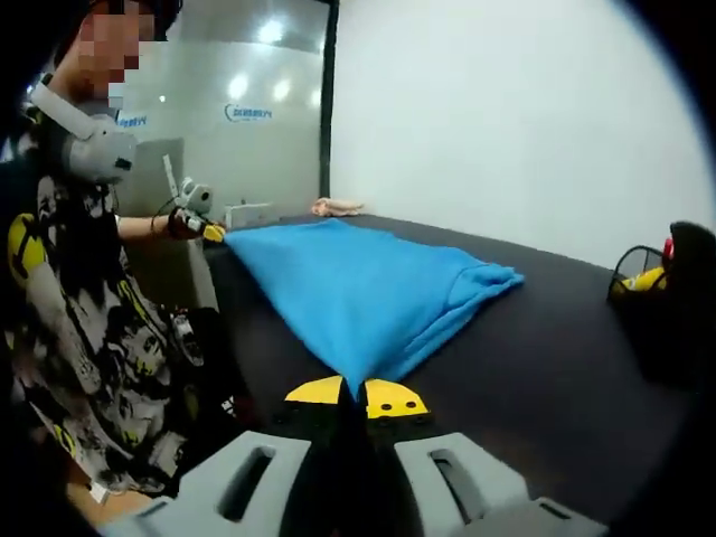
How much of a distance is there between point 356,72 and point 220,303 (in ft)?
4.068

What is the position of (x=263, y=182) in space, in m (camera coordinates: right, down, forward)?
(-0.475, -0.434, 1.081)

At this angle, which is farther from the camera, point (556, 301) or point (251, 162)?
point (251, 162)

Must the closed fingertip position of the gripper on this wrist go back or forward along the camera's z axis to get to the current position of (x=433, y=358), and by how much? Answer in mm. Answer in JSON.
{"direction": "forward", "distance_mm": 27}

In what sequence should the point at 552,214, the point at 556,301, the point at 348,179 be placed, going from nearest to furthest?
the point at 556,301 → the point at 552,214 → the point at 348,179

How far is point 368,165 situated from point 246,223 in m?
0.589

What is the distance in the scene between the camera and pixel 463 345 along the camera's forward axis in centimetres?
16.6

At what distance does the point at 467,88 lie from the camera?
53.7 cm

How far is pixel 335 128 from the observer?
1120mm

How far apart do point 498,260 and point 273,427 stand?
0.437 metres

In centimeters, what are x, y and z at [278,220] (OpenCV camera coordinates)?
(-28.0, -16.8, 79.6)

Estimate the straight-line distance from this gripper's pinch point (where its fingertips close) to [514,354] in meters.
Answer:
0.113

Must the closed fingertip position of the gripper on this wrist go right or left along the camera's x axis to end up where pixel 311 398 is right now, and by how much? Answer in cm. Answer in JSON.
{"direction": "left", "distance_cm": 3.0}

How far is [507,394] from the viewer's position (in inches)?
4.28

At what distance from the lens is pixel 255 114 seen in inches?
36.14

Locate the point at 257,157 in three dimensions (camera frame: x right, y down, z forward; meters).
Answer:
(-0.495, -0.556, 1.015)

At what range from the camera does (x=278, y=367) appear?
140 mm

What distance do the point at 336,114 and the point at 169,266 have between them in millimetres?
1184

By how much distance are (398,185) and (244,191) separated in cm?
74.2

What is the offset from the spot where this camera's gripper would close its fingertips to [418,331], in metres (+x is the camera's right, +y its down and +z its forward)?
(0.037, -0.006, 0.047)

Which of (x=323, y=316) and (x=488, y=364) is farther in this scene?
(x=323, y=316)

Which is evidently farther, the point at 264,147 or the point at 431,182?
the point at 264,147

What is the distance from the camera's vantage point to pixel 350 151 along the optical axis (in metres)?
1.062

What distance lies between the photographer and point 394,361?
0.481ft

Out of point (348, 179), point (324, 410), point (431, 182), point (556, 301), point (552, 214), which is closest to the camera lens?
point (324, 410)

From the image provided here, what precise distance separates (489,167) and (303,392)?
730 millimetres

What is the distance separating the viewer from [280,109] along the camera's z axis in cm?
98.2
